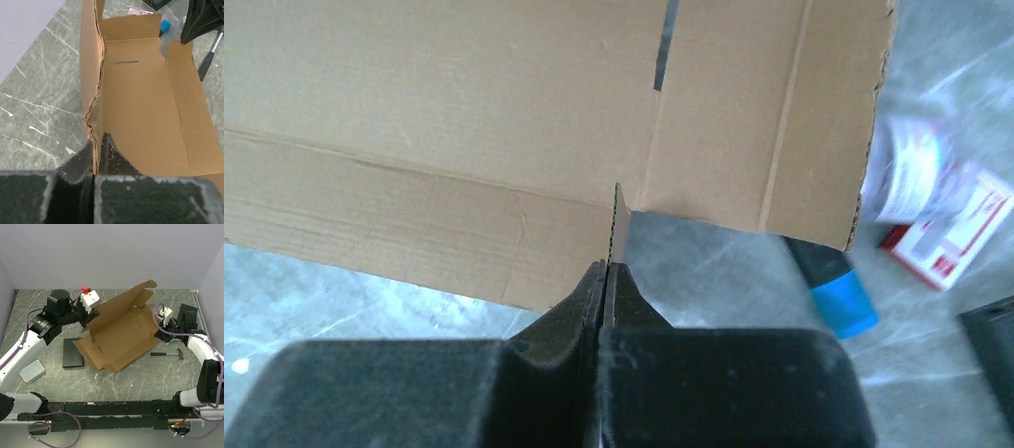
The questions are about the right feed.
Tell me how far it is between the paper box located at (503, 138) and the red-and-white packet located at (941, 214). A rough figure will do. 224mm
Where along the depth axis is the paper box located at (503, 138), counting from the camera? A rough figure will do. 204mm
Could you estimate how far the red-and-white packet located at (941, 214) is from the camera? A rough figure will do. 202mm
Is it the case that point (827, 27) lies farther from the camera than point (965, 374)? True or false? false
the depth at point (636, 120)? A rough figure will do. 200mm
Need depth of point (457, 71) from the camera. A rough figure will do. 208mm
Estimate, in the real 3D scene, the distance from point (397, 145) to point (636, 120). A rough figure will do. 123mm
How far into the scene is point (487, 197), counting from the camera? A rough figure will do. 201mm
